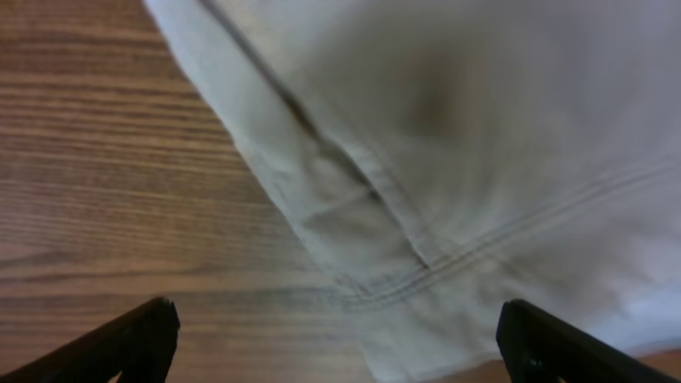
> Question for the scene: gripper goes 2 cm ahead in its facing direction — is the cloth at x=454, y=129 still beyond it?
Yes
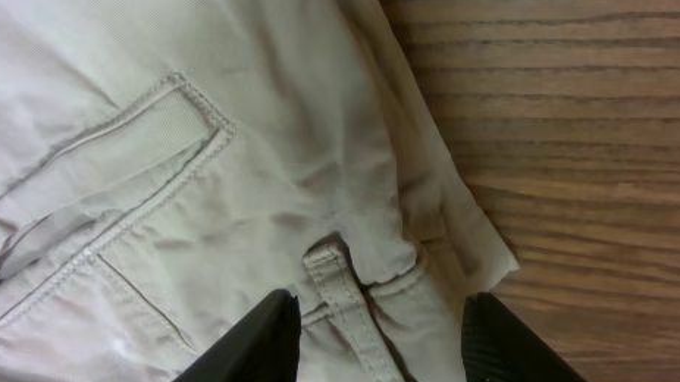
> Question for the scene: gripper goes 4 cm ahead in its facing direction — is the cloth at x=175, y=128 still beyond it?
Yes
